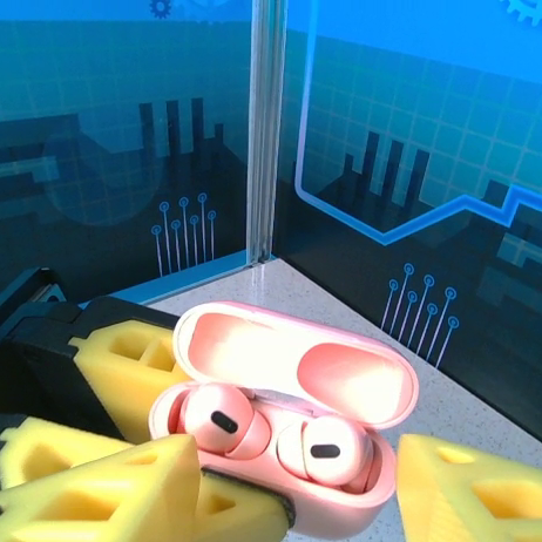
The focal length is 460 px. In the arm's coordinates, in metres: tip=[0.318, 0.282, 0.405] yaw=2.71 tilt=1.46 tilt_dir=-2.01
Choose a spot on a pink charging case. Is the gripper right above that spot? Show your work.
Pink charging case: at (300, 375)
Where the gripper would land: (292, 488)
Offset right in the image: about 0.001 m
Offset up in the image: about 0.022 m
Image right, in the arm's axes = (cos(yaw), sin(yaw)) = (cos(2.71), sin(2.71)) = (-0.908, 0.418)
Image up, in the arm's axes = (-sin(yaw), cos(yaw)) = (-0.418, -0.908)
Move = offset right * image right + offset up * image up = 0.001 * (-0.908, 0.418) + 0.022 * (-0.418, -0.908) = (-0.010, -0.020) m
Target = tip + move = (0.318, 0.282) + (-0.010, -0.020) = (0.308, 0.262) m
Length of the move = sqrt((-0.010)^2 + (-0.020)^2) = 0.022 m
Lined up (within 0.02 m)? 0.022 >= 0.02, so no
